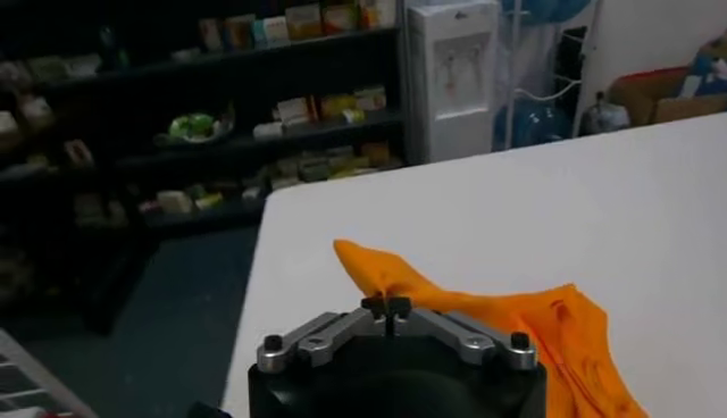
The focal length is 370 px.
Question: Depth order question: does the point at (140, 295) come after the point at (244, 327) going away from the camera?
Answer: yes

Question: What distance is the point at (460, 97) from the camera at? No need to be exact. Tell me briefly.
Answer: Close to 1.6m.

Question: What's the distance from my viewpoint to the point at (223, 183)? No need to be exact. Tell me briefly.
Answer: 2.0m from the camera.

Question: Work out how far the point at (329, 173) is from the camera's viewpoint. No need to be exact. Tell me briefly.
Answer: It's about 2.0m away.

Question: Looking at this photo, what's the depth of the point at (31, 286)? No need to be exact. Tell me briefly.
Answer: Close to 1.6m.

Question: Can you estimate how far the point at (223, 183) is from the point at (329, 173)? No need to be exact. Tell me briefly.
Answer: Looks like 0.6m.

